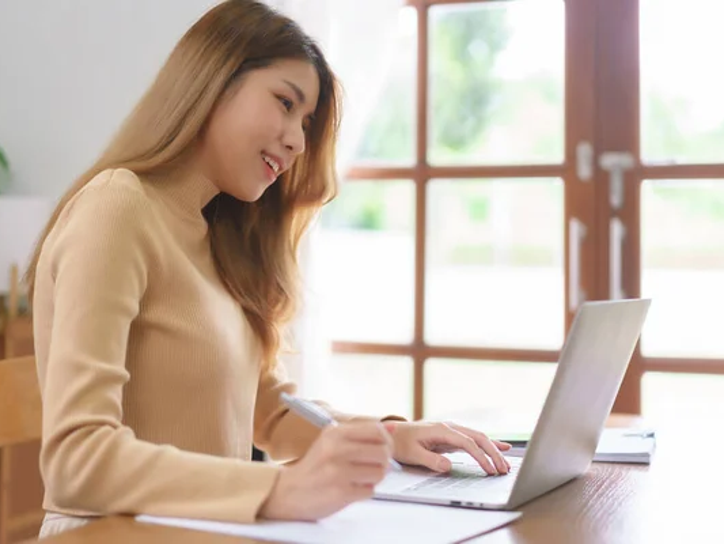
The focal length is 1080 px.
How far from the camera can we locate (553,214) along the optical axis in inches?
114

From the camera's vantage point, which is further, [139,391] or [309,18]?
[309,18]

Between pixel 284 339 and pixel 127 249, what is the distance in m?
0.52

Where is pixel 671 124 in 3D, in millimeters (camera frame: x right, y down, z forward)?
(803, -382, 2792)

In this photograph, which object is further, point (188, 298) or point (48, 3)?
point (48, 3)

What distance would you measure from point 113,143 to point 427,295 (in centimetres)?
169

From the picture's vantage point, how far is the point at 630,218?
2.80m

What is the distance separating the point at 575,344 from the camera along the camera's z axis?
104 centimetres

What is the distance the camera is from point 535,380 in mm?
2916

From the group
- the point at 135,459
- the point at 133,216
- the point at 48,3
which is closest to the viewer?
the point at 135,459

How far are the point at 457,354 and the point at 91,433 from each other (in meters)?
1.98

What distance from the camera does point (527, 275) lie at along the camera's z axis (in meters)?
2.94

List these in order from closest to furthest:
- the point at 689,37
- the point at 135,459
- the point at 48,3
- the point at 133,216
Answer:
the point at 135,459 < the point at 133,216 < the point at 689,37 < the point at 48,3

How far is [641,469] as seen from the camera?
4.50 ft

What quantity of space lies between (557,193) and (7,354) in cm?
154

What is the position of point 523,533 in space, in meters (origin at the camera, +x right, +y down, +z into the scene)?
(0.15, 0.24, 0.99)

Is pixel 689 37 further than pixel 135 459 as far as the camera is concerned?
Yes

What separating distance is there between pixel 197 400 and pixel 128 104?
2076mm

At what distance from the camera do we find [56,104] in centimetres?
330

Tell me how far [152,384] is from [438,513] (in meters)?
0.39

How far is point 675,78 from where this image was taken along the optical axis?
9.15ft

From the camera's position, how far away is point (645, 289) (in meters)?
2.81

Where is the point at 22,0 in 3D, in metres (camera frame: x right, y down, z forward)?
(-1.06, -0.84, 3.37)
